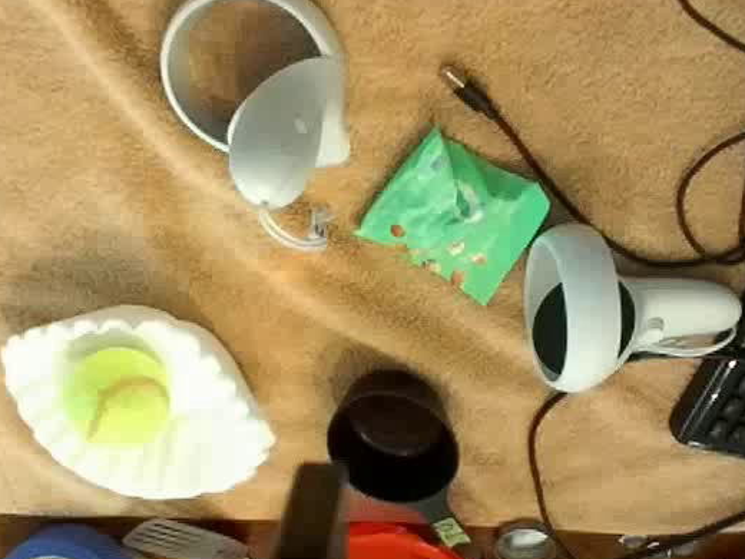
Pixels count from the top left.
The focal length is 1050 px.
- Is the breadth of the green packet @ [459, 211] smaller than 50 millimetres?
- nope
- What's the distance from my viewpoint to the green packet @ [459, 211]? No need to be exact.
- 58 centimetres
